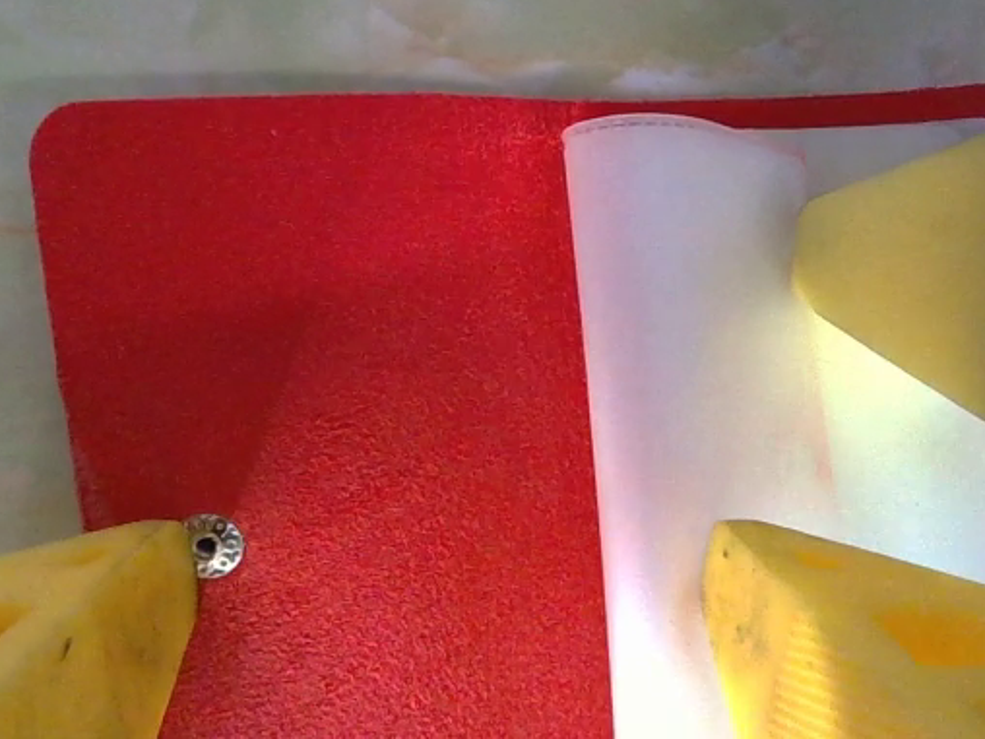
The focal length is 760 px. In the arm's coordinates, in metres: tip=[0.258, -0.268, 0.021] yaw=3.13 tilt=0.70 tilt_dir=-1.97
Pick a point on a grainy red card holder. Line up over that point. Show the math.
Grainy red card holder: at (320, 313)
Spot straight below the gripper: (430, 503)
Offset right in the image ≈ -0.015 m
Offset up in the image ≈ 0.025 m
Image right, in the arm's axes = (cos(yaw), sin(yaw)) = (cos(3.13), sin(3.13)) = (-1.000, 0.012)
Image up, in the arm's axes = (-sin(yaw), cos(yaw)) = (-0.012, -1.000)
Move = offset right * image right + offset up * image up = -0.015 * (-1.000, 0.012) + 0.025 * (-0.012, -1.000) = (0.015, -0.025) m
Target = tip + move = (0.258, -0.268) + (0.015, -0.025) = (0.273, -0.293) m
Length of the move = sqrt(0.015^2 + (-0.025)^2) = 0.029 m
Lined up to begin with (within 0.02 m)? 0.029 >= 0.02, so no
